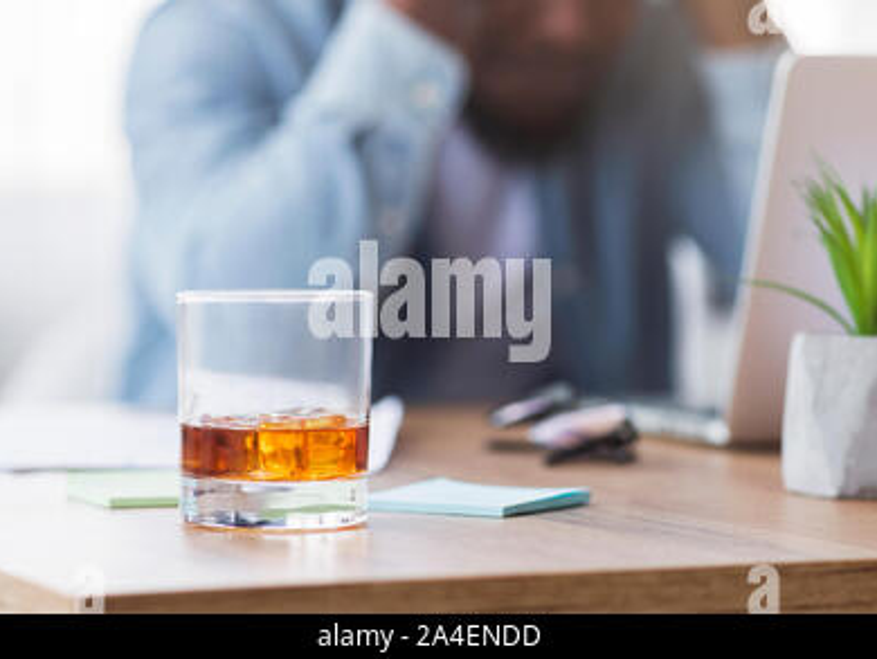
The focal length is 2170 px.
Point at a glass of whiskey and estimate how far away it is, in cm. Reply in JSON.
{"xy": [275, 408], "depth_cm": 83.2}
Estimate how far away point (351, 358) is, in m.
0.84
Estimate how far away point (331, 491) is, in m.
0.82
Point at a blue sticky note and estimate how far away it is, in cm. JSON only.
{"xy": [475, 500], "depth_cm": 86.2}
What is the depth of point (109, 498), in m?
0.86
